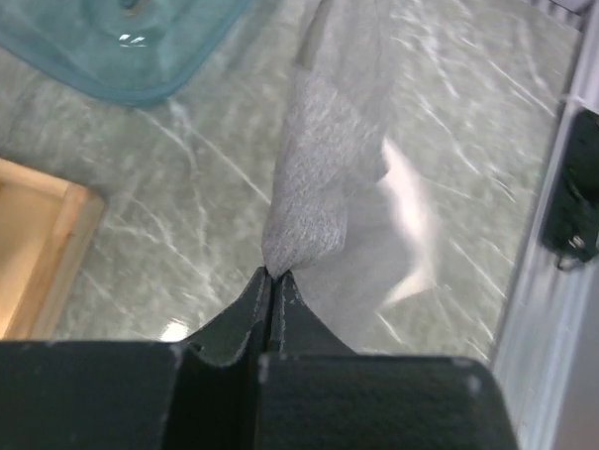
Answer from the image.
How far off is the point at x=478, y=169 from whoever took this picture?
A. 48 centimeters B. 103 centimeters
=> A
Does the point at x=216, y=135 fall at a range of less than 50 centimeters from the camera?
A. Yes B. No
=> A
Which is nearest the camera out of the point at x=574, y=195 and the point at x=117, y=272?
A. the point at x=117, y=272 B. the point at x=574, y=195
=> A
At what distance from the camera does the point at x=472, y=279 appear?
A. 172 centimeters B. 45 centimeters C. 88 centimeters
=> B
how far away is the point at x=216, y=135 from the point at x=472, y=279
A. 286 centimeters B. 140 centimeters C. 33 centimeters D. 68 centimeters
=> C
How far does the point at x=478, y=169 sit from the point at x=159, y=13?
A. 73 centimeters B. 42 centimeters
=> B
